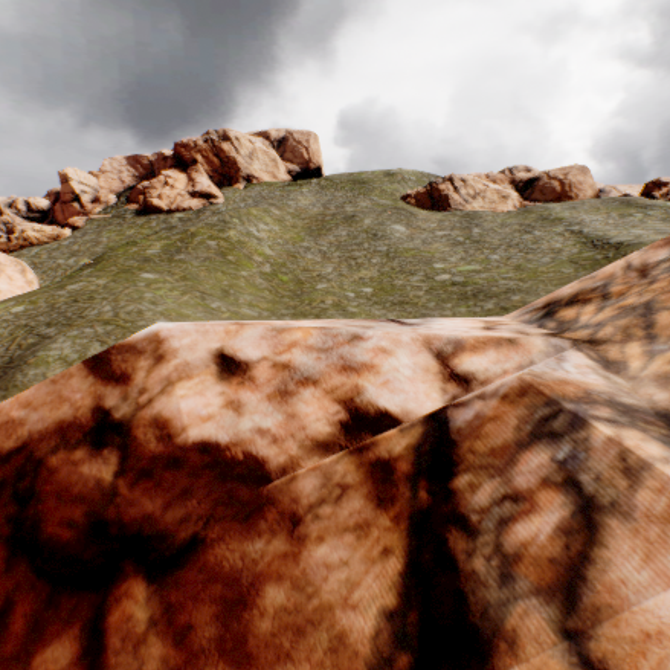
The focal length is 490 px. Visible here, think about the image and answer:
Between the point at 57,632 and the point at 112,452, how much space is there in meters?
1.32

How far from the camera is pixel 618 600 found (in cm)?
289

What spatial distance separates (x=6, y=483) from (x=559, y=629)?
14.7 ft

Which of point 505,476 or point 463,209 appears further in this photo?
point 463,209

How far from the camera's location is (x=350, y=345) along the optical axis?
503 centimetres

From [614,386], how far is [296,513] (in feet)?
9.44

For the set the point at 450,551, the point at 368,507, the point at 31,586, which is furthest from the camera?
the point at 31,586

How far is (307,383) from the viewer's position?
15.7 ft

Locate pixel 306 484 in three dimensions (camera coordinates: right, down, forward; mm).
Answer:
(-214, 1148, 4007)

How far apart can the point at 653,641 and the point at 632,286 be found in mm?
4347

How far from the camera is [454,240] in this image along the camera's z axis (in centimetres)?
4612

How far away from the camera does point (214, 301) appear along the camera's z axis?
96.0 feet

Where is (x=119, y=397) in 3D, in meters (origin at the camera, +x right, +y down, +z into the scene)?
(-1.97, 0.55, 4.74)

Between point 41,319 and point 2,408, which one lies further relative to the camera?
point 41,319

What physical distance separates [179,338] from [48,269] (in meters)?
58.6

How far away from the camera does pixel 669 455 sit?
330 cm

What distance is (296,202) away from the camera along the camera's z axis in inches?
2687

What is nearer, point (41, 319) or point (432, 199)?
point (41, 319)

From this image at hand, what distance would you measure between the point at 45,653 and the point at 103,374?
85.1 inches

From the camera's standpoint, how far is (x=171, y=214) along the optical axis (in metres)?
71.1

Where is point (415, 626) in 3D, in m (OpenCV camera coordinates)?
(0.53, 1.83, 3.29)

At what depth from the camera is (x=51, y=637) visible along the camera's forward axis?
13.6ft

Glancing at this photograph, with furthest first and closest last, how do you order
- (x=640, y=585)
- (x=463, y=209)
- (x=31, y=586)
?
(x=463, y=209) → (x=31, y=586) → (x=640, y=585)
